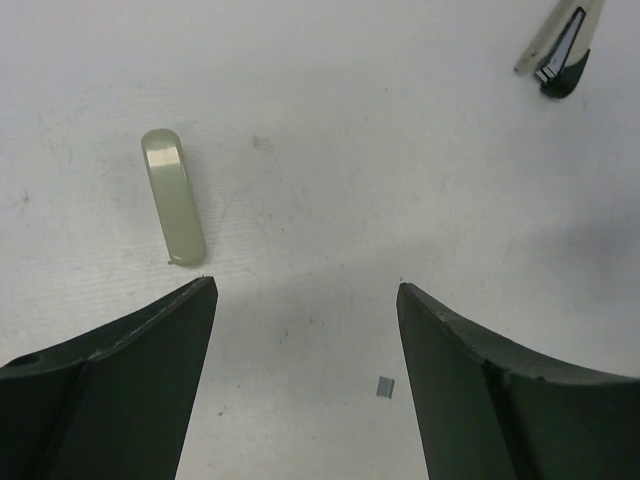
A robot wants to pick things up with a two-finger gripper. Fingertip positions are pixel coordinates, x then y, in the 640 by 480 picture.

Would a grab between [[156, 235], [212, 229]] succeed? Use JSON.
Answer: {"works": true}

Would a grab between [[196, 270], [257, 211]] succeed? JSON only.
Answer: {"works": false, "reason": "finger_hits_object"}

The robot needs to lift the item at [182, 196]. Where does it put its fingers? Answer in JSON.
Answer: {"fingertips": [[145, 211], [208, 197]]}

